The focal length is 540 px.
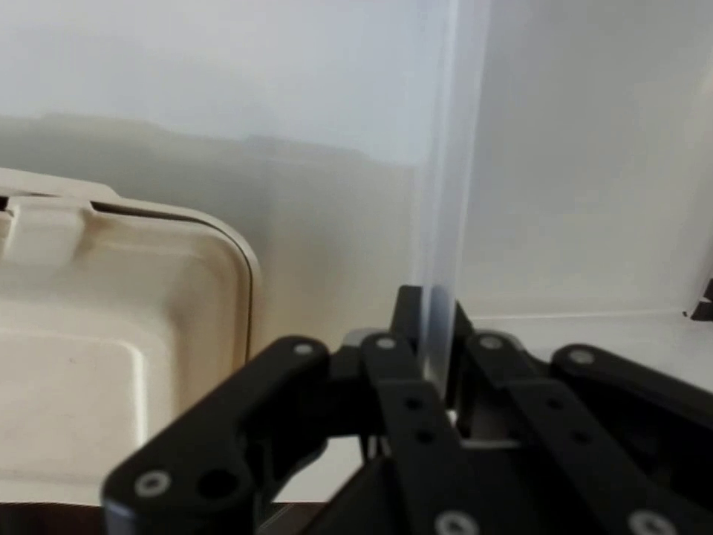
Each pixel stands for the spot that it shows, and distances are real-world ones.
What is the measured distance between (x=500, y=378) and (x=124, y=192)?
0.19 meters

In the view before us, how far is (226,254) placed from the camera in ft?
0.67

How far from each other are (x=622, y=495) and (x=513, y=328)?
0.732ft

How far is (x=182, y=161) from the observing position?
0.23 meters

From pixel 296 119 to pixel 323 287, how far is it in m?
0.09

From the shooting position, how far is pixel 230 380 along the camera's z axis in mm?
111

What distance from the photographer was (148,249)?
19.3 centimetres

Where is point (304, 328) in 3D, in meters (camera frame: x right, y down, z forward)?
(-0.027, 0.032, 0.285)

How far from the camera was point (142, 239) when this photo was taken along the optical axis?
195mm

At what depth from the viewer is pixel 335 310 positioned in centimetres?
28.0

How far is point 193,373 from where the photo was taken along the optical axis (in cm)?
20.1

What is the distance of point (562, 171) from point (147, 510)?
0.23 m

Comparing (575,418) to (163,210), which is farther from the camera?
(163,210)

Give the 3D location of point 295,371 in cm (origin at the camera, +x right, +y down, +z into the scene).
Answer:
(-1.3, 2.2, 11.5)

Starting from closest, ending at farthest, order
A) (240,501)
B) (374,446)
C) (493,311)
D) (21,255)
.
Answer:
(240,501), (374,446), (21,255), (493,311)

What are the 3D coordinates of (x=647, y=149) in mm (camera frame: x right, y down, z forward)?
(126, -51, 247)

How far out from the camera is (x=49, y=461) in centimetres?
21.3

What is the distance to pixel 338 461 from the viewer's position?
33.6cm

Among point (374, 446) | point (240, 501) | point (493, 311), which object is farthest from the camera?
point (493, 311)

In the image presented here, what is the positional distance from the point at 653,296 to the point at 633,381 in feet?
0.65

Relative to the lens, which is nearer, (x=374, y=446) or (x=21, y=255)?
(x=374, y=446)

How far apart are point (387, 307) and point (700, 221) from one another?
0.19m

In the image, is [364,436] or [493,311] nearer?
[364,436]
